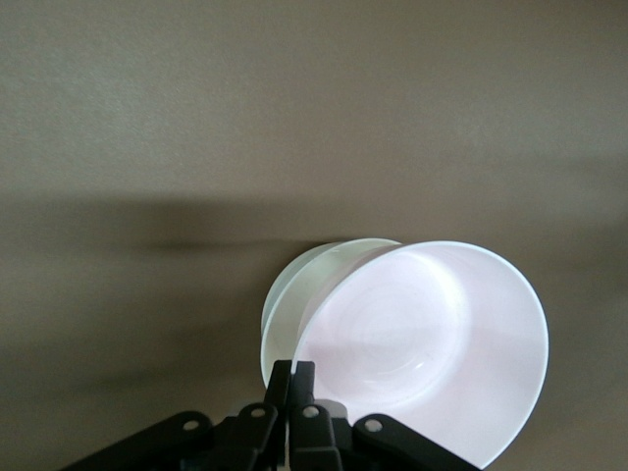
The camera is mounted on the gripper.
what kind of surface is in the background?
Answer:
It's a plain, smooth greyish-brown surface with some soft shadows on it.
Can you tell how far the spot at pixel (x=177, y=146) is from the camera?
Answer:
It's about 0.201 m away.
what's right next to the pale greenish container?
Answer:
a pinkish-white container
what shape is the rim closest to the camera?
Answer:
round
